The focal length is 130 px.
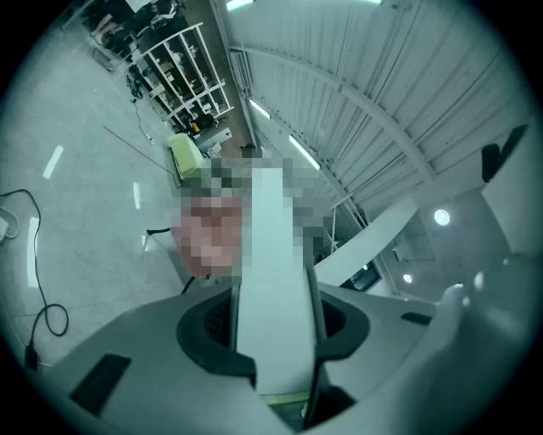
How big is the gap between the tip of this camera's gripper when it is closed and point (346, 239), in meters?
2.297

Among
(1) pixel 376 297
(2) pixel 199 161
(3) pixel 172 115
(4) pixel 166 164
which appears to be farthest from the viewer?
(3) pixel 172 115

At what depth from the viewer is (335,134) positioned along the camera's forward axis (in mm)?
2202

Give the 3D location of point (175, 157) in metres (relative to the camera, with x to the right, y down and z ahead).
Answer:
(-1.743, -1.071, 1.892)

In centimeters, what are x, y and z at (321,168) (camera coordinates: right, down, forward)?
(132.2, -125.1, 310.8)

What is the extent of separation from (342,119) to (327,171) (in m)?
1.409

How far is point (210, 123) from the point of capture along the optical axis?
345.5 cm

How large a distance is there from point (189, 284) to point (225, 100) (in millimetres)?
5438

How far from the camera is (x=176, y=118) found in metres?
2.891

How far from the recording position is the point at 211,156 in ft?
15.910

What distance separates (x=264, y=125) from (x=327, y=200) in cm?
400.4

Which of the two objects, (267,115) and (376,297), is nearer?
(376,297)

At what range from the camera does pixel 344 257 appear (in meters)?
1.239

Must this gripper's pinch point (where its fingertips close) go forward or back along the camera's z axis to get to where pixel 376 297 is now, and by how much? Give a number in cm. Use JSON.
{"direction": "back", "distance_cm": 4.8}

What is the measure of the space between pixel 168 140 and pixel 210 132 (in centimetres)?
312.5

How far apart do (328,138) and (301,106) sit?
105.3 cm

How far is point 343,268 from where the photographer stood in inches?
45.96

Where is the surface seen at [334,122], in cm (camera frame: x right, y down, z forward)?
(122.6, -181.5, 201.0)

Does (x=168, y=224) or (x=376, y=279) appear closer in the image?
(x=168, y=224)

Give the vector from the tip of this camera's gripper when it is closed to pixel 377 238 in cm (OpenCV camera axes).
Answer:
(119.1, 19.2, 108.1)

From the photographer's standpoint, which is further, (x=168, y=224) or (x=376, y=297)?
(x=168, y=224)

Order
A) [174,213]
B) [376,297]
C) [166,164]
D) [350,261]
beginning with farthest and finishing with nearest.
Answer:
[166,164]
[174,213]
[350,261]
[376,297]

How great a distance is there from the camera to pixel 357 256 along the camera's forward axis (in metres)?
1.178

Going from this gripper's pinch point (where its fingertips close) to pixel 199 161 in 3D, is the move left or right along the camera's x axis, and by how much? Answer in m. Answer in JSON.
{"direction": "left", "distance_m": 1.291}

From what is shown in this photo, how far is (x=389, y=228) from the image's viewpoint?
46.90 inches

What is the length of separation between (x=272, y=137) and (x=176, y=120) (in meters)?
3.615

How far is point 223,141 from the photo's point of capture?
500.8 centimetres
